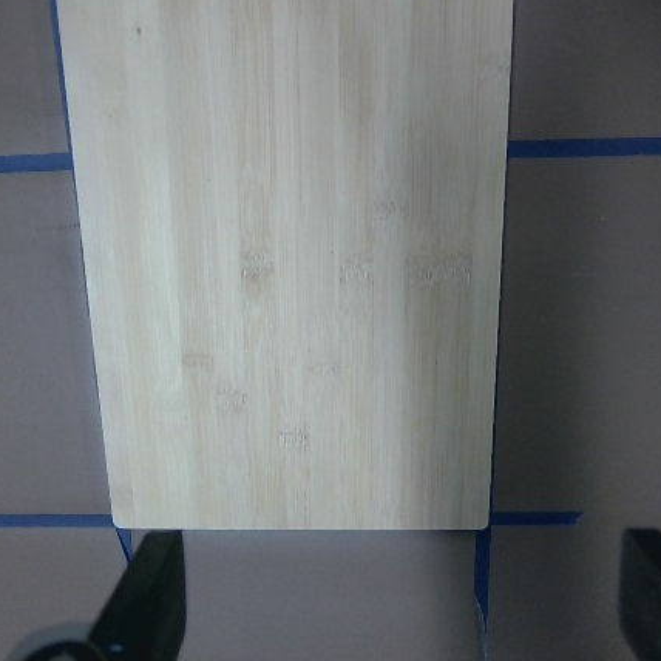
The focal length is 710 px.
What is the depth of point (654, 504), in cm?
46.0
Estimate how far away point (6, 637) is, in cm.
50.1
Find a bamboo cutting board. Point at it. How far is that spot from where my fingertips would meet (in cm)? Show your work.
Where the fingertips would meet: at (396, 549), depth ≈ 16.0 cm
Bamboo cutting board: at (291, 142), depth ≈ 39.0 cm
Ahead = object depth − fingertip depth = 39.0 − 16.0 = 23.0 cm
Right of the fingertips ≈ -4.0 cm
Down from the fingertips ≈ -13.8 cm
Straight-line distance = √(ahead² + right² + down²) = √(23.0² + (-4.0)² + (-13.8)²) = 27.1 cm
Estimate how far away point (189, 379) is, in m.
0.430
